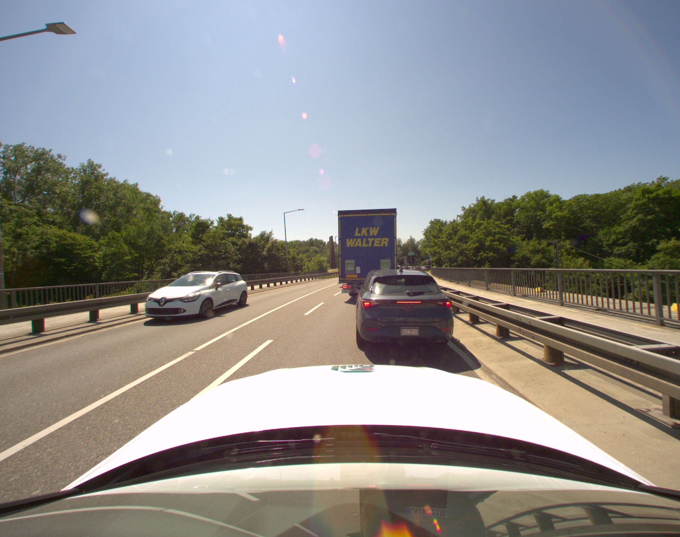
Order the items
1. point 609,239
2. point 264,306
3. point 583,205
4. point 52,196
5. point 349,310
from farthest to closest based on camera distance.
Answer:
point 583,205 → point 609,239 → point 52,196 → point 264,306 → point 349,310

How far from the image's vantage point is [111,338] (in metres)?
6.31

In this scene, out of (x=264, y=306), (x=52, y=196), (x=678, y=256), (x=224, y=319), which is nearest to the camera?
(x=224, y=319)

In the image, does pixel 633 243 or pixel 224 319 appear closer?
pixel 224 319

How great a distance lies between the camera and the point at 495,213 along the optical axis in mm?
58680

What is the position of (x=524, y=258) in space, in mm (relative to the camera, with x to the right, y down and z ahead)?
(31196, -1638, 43544)

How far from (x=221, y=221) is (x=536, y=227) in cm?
6381

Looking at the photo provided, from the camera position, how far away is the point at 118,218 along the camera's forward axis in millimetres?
55766

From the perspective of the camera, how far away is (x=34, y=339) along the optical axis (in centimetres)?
595

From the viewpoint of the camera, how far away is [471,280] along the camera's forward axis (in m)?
13.7

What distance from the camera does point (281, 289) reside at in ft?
63.4

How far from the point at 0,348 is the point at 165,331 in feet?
8.64

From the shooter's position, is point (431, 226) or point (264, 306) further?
point (431, 226)

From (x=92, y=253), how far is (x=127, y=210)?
61.7 feet

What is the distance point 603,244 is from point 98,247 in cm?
8869

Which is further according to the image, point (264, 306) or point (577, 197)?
point (577, 197)

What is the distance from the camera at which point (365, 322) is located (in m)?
4.34

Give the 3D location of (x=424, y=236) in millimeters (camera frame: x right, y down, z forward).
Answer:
(19143, -7142, 58810)

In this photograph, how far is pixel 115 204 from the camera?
5682 centimetres

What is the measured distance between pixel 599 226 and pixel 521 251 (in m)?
26.7

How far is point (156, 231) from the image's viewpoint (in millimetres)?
37867

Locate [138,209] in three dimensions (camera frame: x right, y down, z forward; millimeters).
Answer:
(-43868, -12803, 59027)

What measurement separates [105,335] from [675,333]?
448 inches
